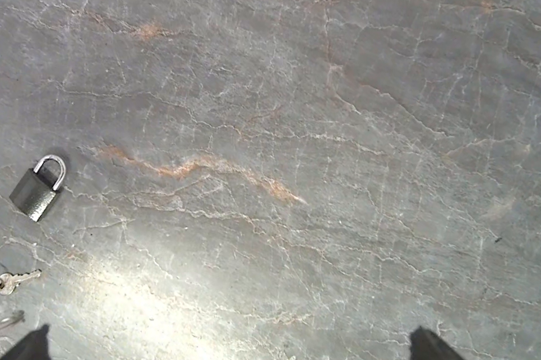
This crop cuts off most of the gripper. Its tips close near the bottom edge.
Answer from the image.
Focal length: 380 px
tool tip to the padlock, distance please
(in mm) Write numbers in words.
two hundred sixty-seven millimetres
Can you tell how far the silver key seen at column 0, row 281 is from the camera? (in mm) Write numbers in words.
three hundred nineteen millimetres
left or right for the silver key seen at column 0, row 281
left
